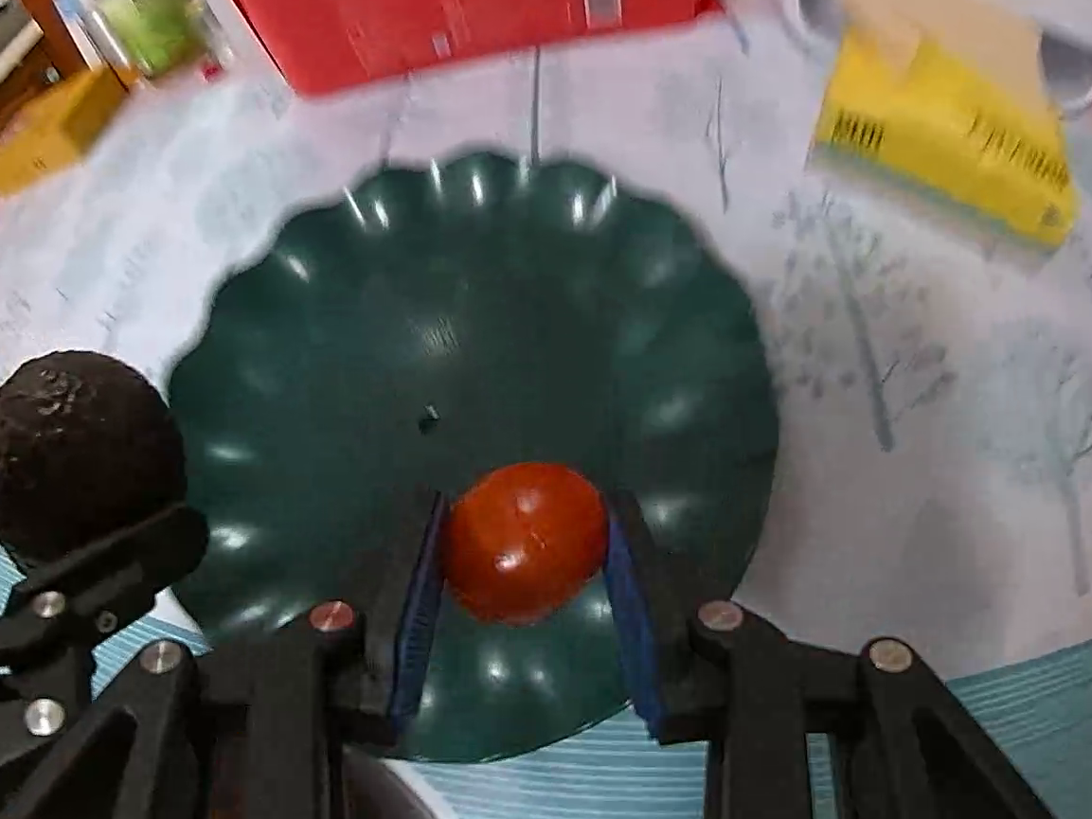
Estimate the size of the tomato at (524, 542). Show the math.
Physical size ≈ 3.0 cm
Opposite edges: (470, 488), (575, 593)
Size in pixels = sqrt((575 - 470)^2 + (593 - 488)^2) = 148 px
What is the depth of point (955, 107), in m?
0.181
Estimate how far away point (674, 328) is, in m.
0.201
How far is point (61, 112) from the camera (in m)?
0.377
